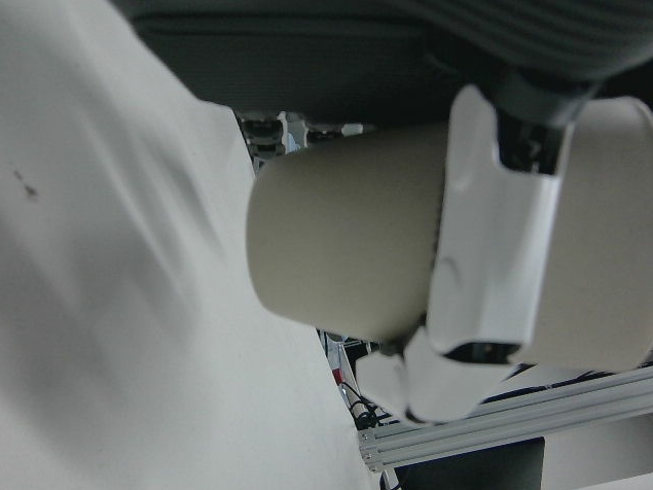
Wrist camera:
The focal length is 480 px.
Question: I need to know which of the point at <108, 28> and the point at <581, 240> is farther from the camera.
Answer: point at <108, 28>

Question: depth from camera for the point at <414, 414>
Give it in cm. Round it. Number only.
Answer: 10

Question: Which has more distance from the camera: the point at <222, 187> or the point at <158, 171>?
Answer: point at <222, 187>

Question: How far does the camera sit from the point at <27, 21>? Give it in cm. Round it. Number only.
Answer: 16

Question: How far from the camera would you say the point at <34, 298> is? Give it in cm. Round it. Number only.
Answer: 13

